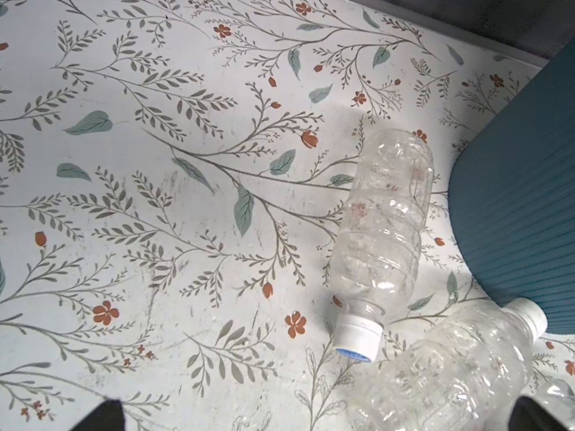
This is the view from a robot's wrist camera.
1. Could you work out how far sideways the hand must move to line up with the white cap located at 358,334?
Roughly 3.1 centimetres to the right for the white cap located at 358,334.
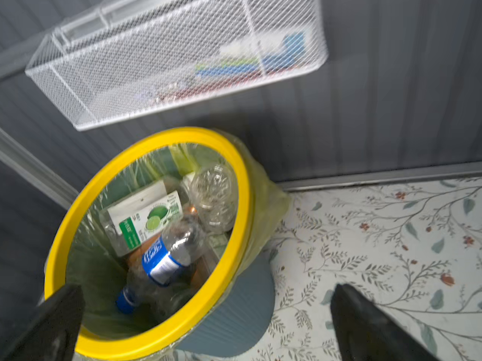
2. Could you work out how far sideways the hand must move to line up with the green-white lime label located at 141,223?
Roughly 10.0 centimetres to the left for the green-white lime label located at 141,223.
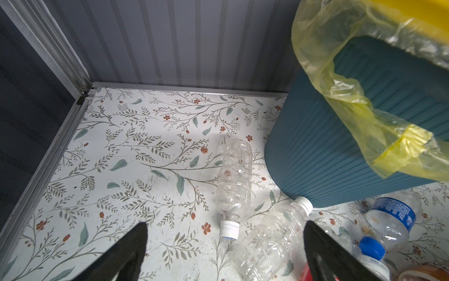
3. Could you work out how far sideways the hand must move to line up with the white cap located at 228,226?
Roughly 0.8 centimetres to the right for the white cap located at 228,226.
